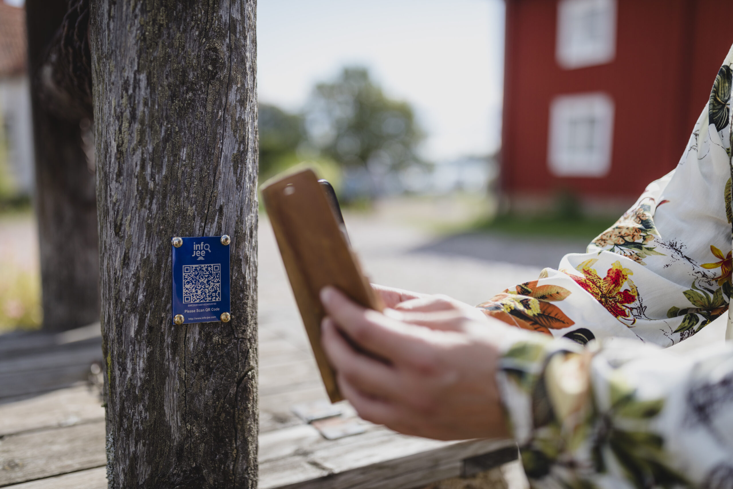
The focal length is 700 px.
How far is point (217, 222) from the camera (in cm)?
59.4
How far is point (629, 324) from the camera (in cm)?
57.8
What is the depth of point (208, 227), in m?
0.592
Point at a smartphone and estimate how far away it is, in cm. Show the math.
Position in the image: (316, 254)
Opposite edges: (296, 173), (342, 397)
Span in the image = sqrt((342 - 296)^2 + (397 - 173)^2) = 229 px
True span ≈ 15.0 cm
Depth = focal length * true span / span in the image = 700 * 15.0 / 229 = 45.9 cm
